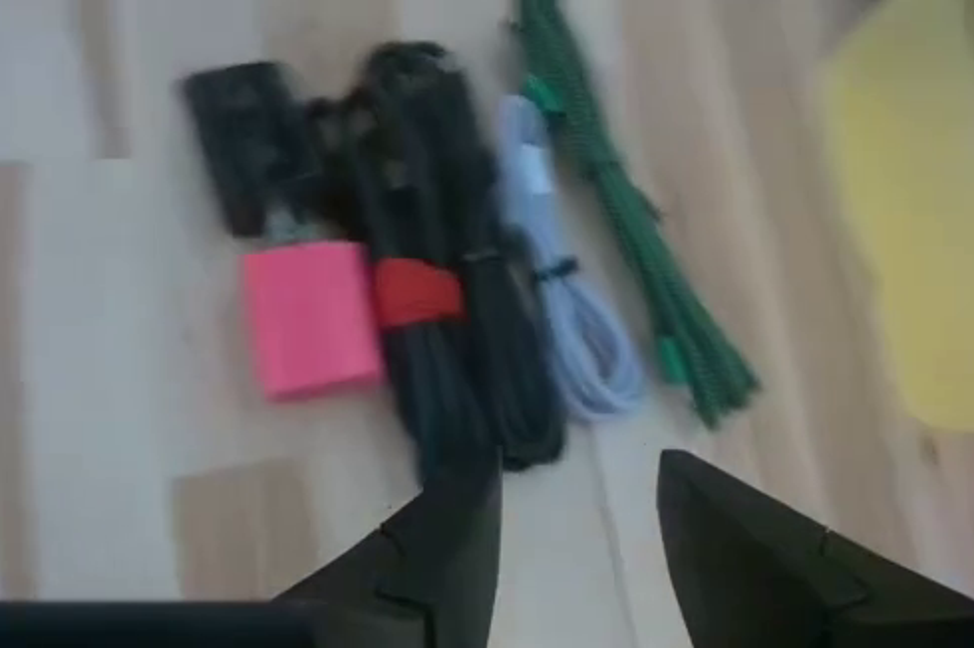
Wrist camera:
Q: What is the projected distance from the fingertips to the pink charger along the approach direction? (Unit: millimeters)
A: 64 mm
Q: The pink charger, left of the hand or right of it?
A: left
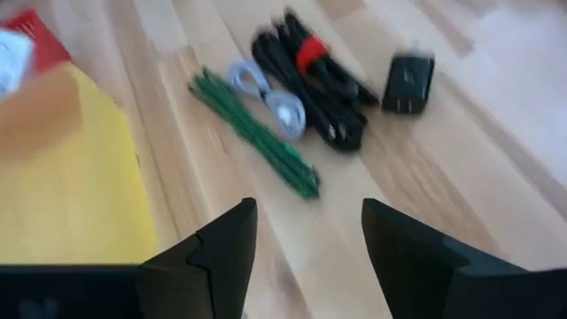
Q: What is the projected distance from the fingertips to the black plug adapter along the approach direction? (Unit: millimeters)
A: 116 mm
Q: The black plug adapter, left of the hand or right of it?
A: right
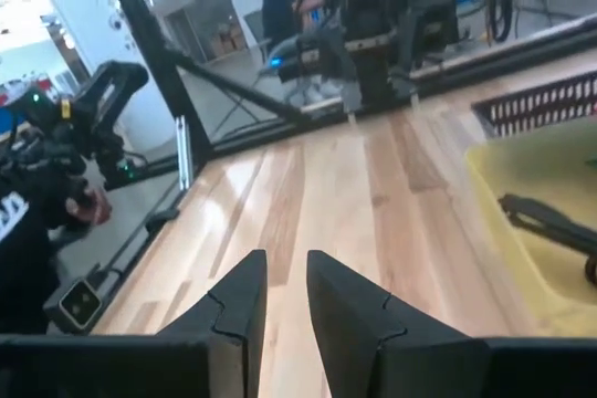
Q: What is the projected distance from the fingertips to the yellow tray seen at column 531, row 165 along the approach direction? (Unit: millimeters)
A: 199 mm
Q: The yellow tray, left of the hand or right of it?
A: right
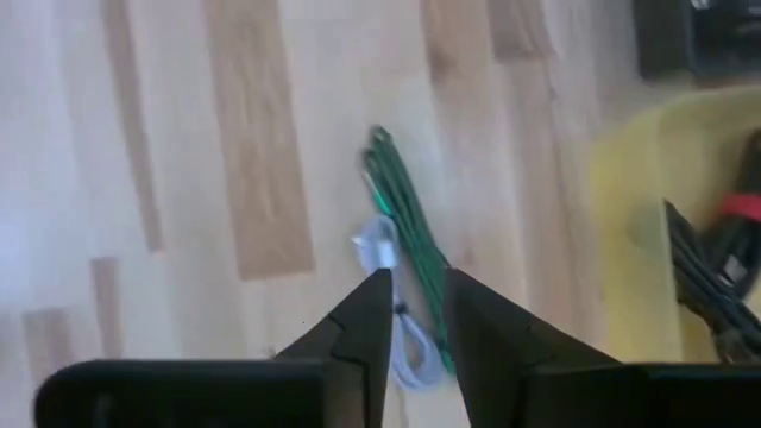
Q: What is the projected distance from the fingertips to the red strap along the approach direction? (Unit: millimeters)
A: 124 mm
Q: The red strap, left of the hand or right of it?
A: right
